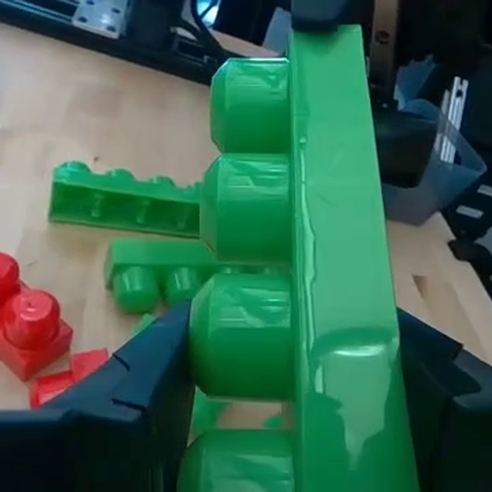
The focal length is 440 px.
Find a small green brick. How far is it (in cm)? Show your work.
Position in the image: (110, 200)
Edge pixels: (122, 228), (129, 172)
Size in the image = √((129 - 122)² + (228 - 172)²) = 56 px
Real size ≈ 4.0 cm
Distance from the camera = focal length · real size / size in the image = 440 · 4.0 / 56 = 31.4 cm
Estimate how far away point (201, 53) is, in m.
0.54
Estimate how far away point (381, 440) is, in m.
0.07
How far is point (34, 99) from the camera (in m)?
0.39
